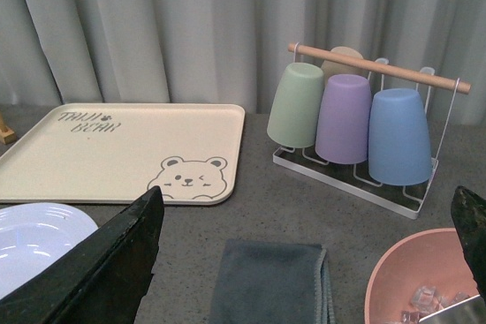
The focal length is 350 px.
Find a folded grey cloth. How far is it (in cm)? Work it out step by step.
Location: (271, 285)
Edges: (216, 281), (330, 281)
Span in pixels = 330 - 216 = 114 px
Physical span ≈ 12.2 cm
Distance = focal length * physical span / span in pixels = 350 * 12.2 / 114 = 37.5 cm
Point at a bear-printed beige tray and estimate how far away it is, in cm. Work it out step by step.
Location: (103, 152)
Edges: (4, 153), (240, 155)
Span in pixels = sqrt((240 - 4)^2 + (155 - 153)^2) = 236 px
Physical span ≈ 39.3 cm
Distance = focal length * physical span / span in pixels = 350 * 39.3 / 236 = 58.3 cm
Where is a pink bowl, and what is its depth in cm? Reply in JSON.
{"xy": [404, 275], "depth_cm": 31.4}
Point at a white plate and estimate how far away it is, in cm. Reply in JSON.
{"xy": [25, 240], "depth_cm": 41.6}
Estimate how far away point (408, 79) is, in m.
0.459
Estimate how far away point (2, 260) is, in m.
0.403
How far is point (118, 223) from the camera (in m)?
0.081
